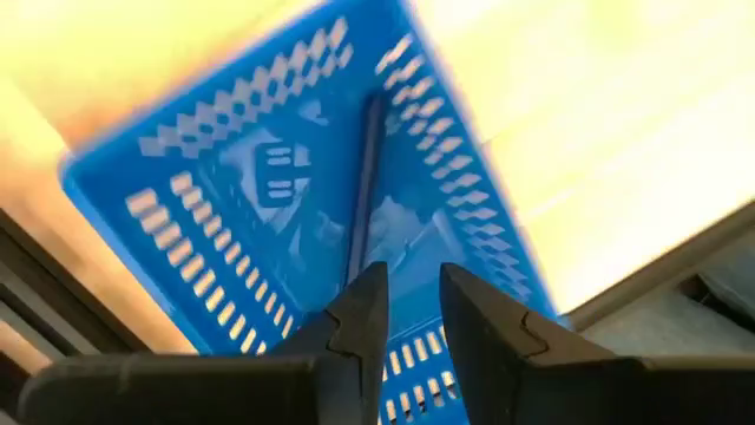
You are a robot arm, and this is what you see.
alignment move for the blue tray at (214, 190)? Answer in mm.
Answer:
87mm left, 6mm up
Tell me the distance from the camera to the blue tray. Answer in mm.
Answer:
176mm
